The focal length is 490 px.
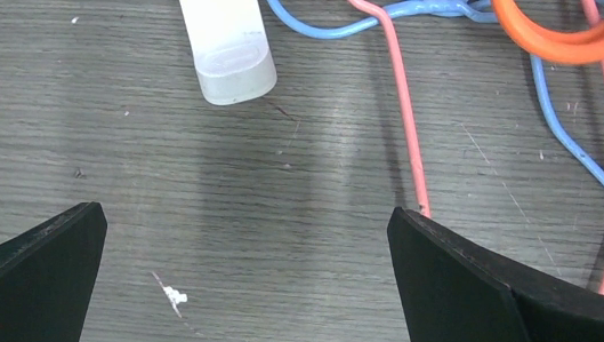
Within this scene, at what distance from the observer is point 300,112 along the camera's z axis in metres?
0.208

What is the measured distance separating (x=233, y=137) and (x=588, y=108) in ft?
0.477

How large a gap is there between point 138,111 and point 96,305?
89 millimetres

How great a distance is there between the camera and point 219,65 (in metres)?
0.179

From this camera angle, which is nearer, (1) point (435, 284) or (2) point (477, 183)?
(1) point (435, 284)

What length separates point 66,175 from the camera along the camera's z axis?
0.680 ft

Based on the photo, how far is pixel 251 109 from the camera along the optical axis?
0.678ft

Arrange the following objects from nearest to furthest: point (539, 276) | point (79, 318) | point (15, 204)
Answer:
point (539, 276) < point (79, 318) < point (15, 204)

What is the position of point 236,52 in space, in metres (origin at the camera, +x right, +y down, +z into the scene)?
(-0.024, -0.044, 0.180)

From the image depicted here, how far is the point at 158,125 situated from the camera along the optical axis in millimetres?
206

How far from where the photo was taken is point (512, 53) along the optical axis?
20.8 centimetres

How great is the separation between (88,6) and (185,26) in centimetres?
4.3

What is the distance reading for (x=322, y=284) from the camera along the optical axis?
216 millimetres

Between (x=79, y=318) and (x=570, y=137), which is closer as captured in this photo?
(x=79, y=318)

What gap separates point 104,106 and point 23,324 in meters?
0.128

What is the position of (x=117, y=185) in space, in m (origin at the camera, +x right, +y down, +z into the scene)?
(-0.081, 0.007, 0.208)

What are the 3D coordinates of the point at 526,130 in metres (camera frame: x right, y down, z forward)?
(0.091, -0.017, 0.212)

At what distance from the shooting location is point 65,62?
0.202 m

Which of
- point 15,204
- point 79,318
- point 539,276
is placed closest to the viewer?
point 539,276

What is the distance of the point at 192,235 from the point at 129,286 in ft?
0.122

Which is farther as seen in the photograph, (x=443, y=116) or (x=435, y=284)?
(x=443, y=116)

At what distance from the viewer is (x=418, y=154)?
19.6 centimetres
